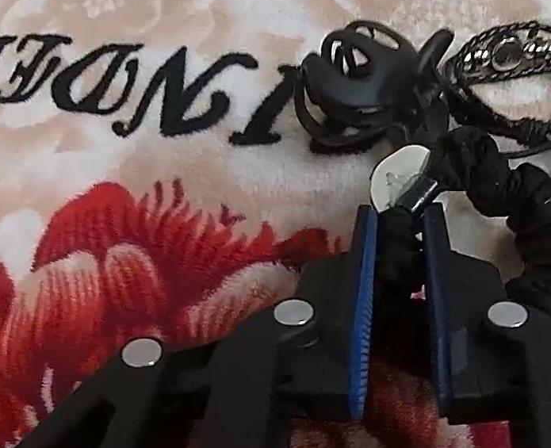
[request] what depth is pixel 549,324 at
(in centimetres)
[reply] Looks like 7.1cm.
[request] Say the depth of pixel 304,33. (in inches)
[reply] That's 8.0in.
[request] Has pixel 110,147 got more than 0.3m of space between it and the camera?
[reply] no
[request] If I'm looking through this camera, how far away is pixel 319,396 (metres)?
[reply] Maybe 0.070m.
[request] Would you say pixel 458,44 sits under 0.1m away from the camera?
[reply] no
